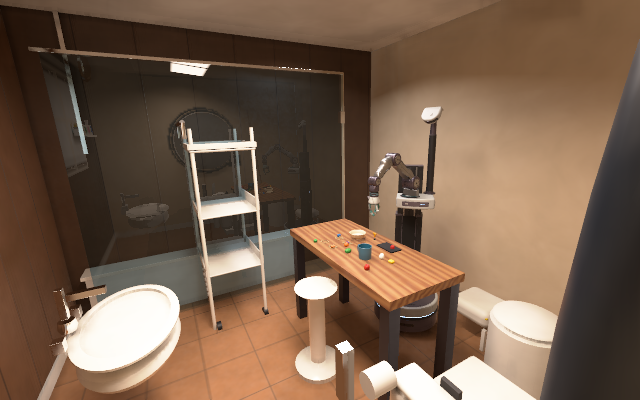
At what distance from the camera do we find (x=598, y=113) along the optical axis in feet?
5.82

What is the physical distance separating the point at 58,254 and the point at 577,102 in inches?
155.03

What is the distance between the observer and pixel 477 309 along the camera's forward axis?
206.3cm

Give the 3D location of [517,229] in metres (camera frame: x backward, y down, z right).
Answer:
(-2.288, 0.235, 1.575)

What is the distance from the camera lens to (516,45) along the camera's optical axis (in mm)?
2118

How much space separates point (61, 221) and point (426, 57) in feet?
11.71

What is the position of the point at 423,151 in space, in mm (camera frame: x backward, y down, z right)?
(-3008, -509, 1085)

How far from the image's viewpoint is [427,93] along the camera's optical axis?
9.402 ft

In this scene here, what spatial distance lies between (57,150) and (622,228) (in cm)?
308.6

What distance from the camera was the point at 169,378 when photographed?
75.49 inches

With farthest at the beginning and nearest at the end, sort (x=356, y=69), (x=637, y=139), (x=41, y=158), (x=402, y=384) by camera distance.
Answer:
(x=356, y=69)
(x=41, y=158)
(x=402, y=384)
(x=637, y=139)

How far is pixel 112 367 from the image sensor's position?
3.528ft

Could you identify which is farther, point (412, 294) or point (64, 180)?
point (64, 180)

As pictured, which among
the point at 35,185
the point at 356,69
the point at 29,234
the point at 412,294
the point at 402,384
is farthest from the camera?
the point at 356,69

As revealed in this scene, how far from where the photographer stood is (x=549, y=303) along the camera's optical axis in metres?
2.16

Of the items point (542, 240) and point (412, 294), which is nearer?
point (412, 294)

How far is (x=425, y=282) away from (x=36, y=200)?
268.9cm

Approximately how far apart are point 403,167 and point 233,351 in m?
1.84

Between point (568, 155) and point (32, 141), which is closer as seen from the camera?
point (568, 155)

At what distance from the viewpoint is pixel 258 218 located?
2.37 meters

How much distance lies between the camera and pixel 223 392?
180.3 cm

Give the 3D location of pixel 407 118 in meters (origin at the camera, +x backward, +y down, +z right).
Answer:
(-3.140, -0.892, 0.958)

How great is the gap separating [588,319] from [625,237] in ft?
0.10
